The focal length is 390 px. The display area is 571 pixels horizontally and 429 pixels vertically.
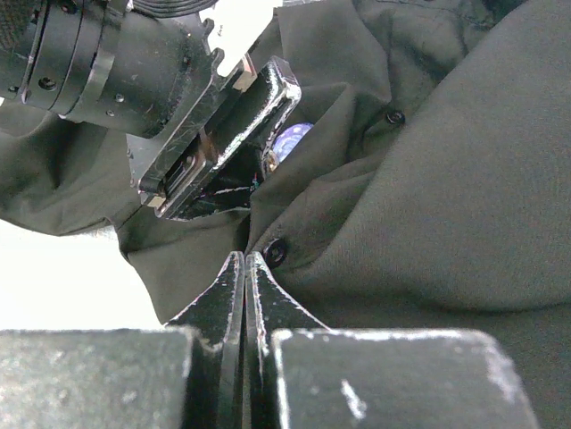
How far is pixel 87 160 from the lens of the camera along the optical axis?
0.320 m

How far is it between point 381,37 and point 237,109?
15.0 centimetres

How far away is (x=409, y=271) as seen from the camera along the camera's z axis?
0.182m

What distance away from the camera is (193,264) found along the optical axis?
9.96 inches

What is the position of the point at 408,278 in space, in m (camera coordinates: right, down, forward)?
(0.056, 0.029, 0.182)

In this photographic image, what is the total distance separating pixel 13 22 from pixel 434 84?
0.754ft

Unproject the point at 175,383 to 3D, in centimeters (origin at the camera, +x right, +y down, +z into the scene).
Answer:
(-0.9, 1.4, 3.1)

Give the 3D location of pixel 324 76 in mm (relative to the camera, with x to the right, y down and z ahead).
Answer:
(26, -94, 266)

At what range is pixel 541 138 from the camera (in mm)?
190

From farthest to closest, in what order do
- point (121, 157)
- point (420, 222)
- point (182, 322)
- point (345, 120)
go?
1. point (121, 157)
2. point (345, 120)
3. point (420, 222)
4. point (182, 322)

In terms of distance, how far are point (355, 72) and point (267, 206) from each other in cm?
10.9

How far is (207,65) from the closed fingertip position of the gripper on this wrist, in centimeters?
7.8

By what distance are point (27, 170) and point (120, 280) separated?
137 mm

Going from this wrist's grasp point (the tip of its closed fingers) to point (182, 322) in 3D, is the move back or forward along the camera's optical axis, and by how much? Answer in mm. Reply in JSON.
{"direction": "back", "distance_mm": 67}

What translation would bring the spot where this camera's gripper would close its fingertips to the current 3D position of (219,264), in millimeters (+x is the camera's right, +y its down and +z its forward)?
(-28, 16, 100)

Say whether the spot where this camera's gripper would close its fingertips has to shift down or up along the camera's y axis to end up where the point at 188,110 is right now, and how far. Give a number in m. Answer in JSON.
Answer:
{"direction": "up", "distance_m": 0.060}

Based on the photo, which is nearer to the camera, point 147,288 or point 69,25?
point 69,25

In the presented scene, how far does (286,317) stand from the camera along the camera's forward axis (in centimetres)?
8.4

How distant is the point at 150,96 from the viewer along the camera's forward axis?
15.6cm

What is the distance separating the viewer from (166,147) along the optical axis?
0.553 feet

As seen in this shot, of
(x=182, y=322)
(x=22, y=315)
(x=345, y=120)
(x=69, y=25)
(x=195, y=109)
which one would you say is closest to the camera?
(x=182, y=322)

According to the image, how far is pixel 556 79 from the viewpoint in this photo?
0.644 feet

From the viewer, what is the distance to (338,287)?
18.6 cm

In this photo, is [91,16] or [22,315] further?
[22,315]

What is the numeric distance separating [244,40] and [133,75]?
4.7 centimetres

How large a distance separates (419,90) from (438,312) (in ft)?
0.459

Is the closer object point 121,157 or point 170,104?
point 170,104
